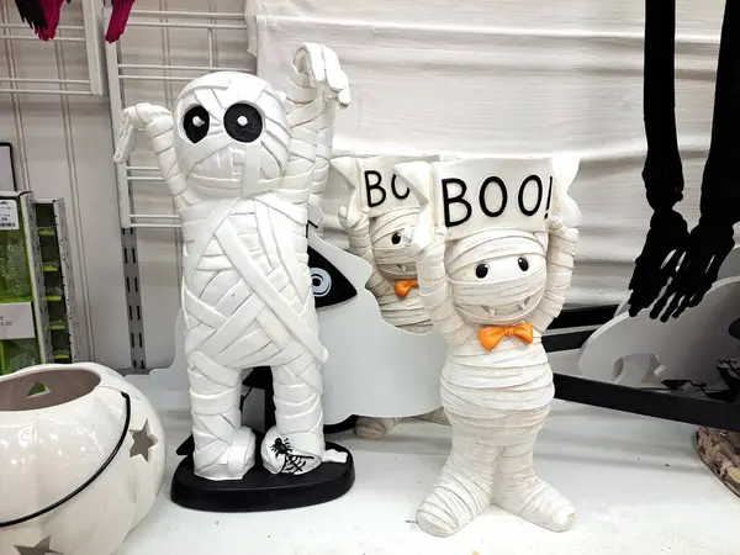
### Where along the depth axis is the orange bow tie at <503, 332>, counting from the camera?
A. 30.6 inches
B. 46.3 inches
A

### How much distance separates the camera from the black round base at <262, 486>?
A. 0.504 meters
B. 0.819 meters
B

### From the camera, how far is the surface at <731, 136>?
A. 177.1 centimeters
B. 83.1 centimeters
B

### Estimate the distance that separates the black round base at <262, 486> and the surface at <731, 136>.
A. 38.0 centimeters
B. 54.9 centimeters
B

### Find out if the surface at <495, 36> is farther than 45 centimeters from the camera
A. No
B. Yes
B

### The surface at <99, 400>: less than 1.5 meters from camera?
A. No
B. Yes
B

